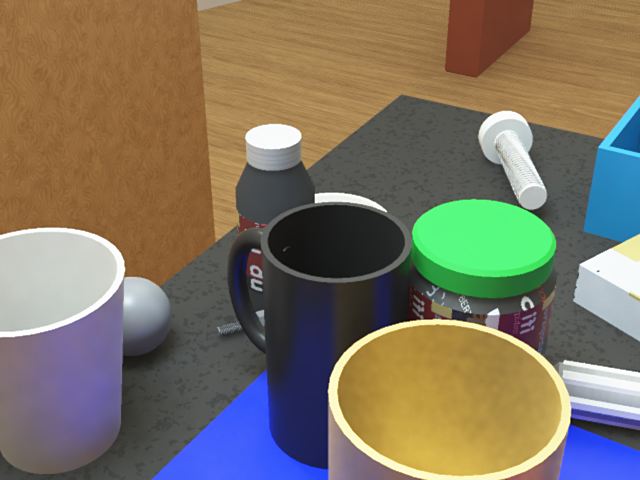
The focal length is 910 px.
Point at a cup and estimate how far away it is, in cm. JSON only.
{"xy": [63, 358], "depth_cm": 38.3}
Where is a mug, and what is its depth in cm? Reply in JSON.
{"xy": [318, 306], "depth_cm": 37.6}
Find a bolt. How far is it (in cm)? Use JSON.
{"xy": [510, 149], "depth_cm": 64.7}
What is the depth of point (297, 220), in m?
0.42
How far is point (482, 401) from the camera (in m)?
0.37
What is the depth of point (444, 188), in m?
0.66
